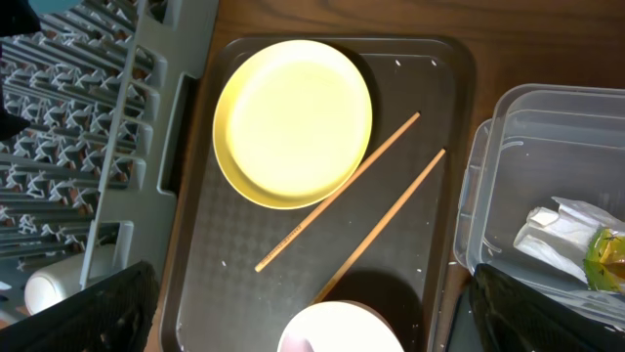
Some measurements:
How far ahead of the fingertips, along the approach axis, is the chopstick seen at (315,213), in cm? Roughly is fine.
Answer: Around 22 cm forward.
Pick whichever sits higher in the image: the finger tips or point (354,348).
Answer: The finger tips are higher in the image.
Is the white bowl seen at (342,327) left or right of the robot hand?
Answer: Looks like right.
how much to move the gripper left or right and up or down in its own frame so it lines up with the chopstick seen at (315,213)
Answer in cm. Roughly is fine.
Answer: It's 1 cm right and 11 cm down in the gripper's frame.
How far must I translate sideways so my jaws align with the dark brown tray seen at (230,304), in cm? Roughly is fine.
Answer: 9 cm left, approximately.
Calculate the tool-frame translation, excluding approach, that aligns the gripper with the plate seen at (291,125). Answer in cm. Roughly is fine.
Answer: The in-plane displacement from the gripper axis to the plate seen at (291,125) amounts to 2 cm left and 3 cm down.
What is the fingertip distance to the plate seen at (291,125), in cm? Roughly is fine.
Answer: The plate seen at (291,125) is 28 cm away.
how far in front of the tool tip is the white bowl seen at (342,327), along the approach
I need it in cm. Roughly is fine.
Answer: 15 cm along the approach axis.
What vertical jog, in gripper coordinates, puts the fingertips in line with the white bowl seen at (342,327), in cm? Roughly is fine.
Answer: It's 19 cm down in the gripper's frame.
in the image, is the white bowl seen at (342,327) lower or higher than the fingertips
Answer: In the image, the white bowl seen at (342,327) appears lower than the fingertips.
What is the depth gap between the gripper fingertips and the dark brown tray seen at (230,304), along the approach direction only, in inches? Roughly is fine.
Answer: 8 in along the approach axis.
